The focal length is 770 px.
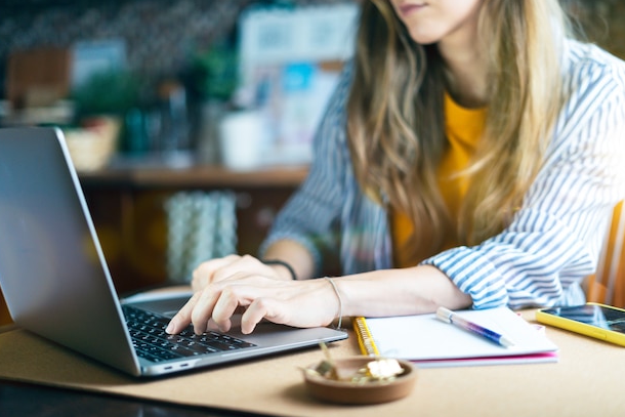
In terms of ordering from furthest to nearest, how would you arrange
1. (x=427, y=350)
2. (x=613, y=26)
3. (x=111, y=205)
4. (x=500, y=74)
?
(x=111, y=205) → (x=613, y=26) → (x=500, y=74) → (x=427, y=350)

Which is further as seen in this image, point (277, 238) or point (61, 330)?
point (277, 238)

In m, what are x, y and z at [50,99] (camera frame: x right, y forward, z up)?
(-1.05, 3.09, 0.44)

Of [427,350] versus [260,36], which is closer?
[427,350]

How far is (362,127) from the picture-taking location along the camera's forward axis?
4.91 feet

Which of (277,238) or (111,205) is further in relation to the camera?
(111,205)

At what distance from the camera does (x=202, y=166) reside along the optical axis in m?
2.71

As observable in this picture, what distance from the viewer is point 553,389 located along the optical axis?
71 centimetres

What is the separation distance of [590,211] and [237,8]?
2.12m

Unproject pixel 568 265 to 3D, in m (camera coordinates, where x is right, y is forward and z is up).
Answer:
(0.37, 1.12, -0.08)

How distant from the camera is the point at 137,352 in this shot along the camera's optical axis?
2.62 ft

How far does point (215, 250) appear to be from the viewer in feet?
9.11

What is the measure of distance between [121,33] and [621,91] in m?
2.41

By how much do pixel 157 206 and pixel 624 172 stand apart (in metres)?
1.88

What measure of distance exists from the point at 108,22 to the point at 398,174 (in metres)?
2.11

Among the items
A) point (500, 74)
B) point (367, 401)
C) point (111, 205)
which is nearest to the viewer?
point (367, 401)

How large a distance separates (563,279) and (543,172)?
164 millimetres

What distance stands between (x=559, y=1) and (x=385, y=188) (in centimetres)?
50

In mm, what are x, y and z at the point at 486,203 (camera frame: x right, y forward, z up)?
(284, 1258, 8)

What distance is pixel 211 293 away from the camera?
86 cm

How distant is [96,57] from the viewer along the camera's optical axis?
3.17m

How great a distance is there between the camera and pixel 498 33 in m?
1.33

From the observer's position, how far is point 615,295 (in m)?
1.34
